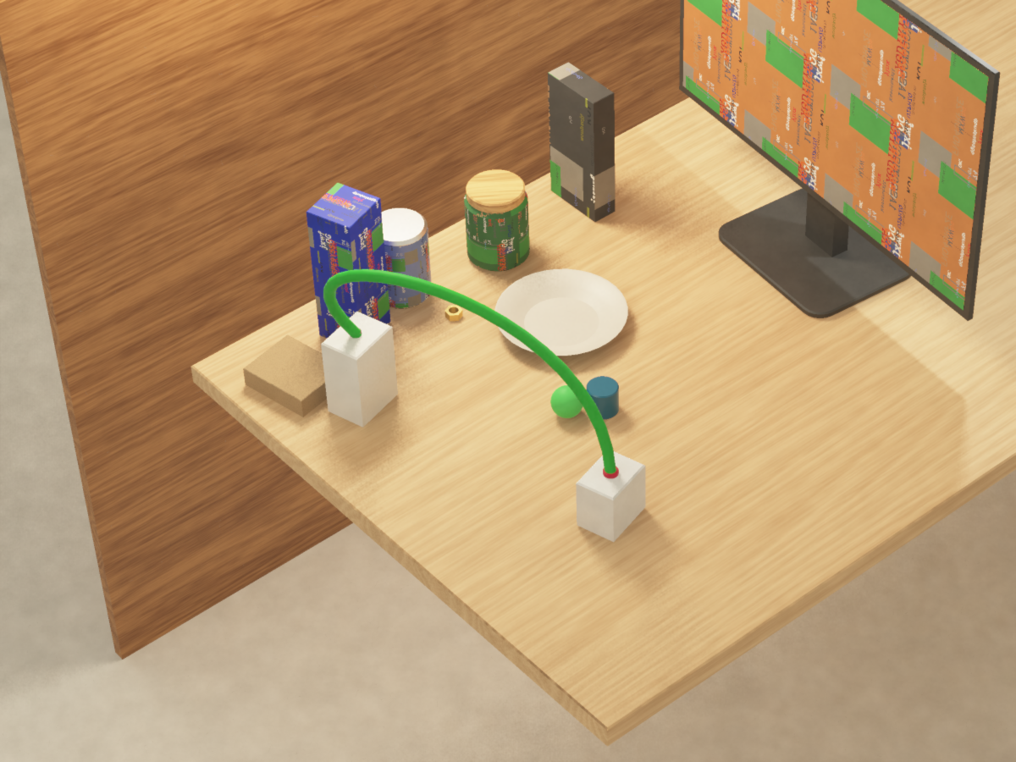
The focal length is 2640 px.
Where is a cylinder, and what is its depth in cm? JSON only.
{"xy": [604, 395], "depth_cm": 315.0}
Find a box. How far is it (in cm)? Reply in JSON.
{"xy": [347, 247], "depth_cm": 317.1}
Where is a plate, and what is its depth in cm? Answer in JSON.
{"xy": [565, 310], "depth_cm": 332.0}
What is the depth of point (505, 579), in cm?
298.3
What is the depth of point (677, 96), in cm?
419.3
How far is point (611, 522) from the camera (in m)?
3.000
